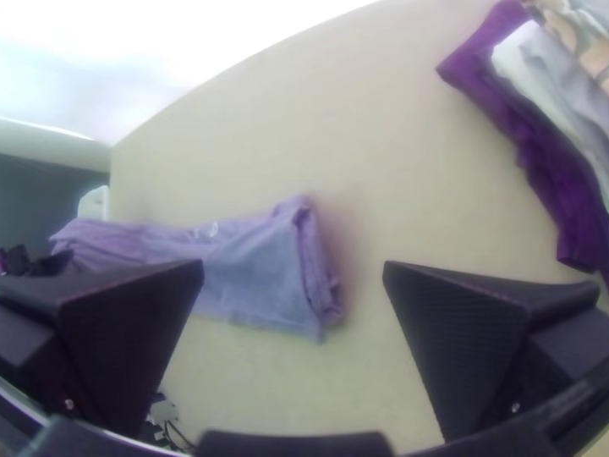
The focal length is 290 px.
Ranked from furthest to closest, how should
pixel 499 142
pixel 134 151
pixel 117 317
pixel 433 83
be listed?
pixel 134 151, pixel 433 83, pixel 499 142, pixel 117 317

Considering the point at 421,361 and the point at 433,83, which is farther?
the point at 433,83

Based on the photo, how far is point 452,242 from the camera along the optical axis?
0.845 ft

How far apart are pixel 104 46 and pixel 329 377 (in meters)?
0.74

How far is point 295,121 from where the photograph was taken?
0.36 metres

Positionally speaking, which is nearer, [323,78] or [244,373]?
[323,78]

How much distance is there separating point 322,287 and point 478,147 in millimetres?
207

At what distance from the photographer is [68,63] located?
0.43 metres

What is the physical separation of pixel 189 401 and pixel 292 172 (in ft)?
1.60

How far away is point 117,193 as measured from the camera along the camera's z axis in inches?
26.33

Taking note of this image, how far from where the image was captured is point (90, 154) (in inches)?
43.52

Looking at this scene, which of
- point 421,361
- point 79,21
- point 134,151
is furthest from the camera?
point 134,151

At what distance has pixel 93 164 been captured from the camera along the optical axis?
1.26m

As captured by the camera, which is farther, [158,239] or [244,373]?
[158,239]

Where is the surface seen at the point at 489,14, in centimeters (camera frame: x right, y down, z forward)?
(20.6, -22.1, 20.1)

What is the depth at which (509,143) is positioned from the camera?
0.22 m

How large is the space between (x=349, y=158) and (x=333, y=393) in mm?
285

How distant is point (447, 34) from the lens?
249 mm

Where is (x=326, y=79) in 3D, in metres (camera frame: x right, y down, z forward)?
(0.029, -0.188, 0.336)

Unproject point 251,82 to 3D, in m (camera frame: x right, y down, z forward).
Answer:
(-0.082, -0.226, 0.407)

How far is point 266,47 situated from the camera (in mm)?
394

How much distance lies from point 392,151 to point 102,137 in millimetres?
1137

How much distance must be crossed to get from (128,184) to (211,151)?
0.34 metres
